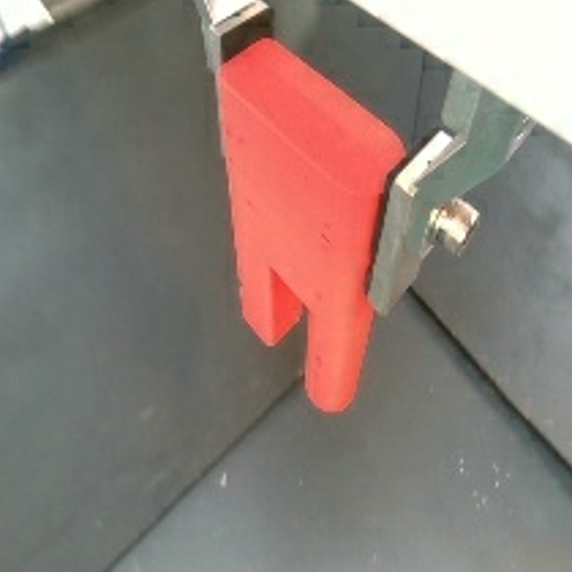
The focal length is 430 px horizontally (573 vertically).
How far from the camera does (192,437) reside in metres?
0.278

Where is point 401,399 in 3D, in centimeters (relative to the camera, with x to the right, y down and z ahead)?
(8.6, 6.3, 31.8)

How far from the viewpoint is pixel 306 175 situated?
0.405ft

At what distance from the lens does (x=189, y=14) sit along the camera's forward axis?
0.821ft

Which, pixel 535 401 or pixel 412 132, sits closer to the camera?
pixel 535 401

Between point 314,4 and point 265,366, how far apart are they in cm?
19.6

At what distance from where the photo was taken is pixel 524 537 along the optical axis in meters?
0.278

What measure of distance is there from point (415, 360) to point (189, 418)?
0.174 meters

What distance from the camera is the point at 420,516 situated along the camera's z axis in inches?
11.15

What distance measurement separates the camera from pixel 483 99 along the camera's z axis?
0.090 m

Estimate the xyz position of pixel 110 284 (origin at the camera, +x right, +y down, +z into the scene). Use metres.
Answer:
(-0.101, -0.001, 0.244)

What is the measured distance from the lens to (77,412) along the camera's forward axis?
0.242 m

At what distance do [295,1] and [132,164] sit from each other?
146mm

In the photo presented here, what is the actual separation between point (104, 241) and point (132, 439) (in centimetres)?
9.2

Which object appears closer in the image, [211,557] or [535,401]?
[211,557]

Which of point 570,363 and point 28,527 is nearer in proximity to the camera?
point 28,527

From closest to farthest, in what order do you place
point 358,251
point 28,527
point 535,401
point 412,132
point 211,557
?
point 358,251
point 28,527
point 211,557
point 535,401
point 412,132

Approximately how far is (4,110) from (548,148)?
13.15 inches

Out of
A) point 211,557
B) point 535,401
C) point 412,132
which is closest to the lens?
point 211,557

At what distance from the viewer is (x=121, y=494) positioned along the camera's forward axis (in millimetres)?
259

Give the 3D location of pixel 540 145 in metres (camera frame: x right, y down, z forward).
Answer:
(0.178, -0.074, 0.297)

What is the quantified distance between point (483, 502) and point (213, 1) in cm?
28.2

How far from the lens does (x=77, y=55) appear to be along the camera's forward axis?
0.739 feet
